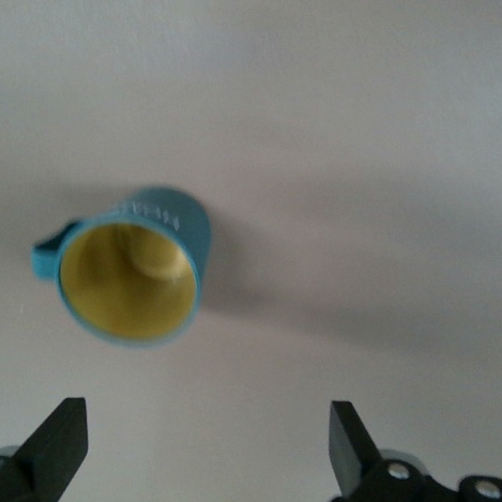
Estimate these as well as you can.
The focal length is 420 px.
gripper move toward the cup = left 0.07 m, up 0.04 m, forward 0.16 m
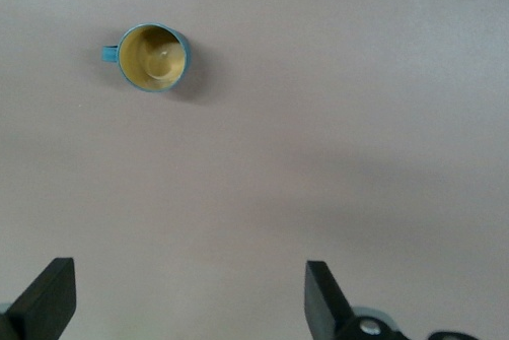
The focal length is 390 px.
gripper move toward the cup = left 0.08 m, up 0.11 m, forward 0.40 m
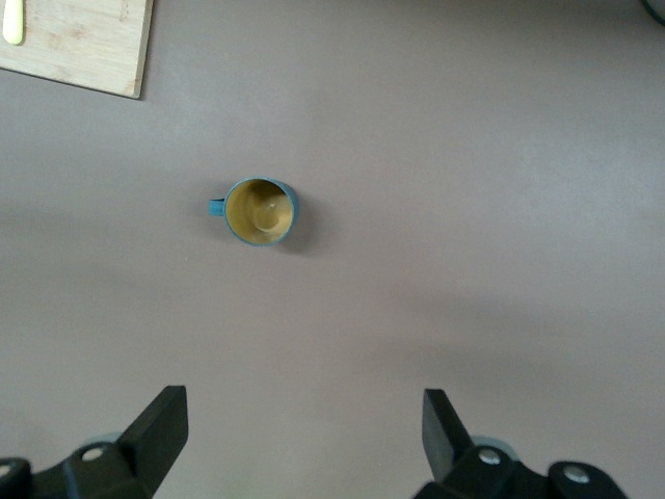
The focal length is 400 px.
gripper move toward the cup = left 0.09 m, up 0.07 m, forward 0.41 m
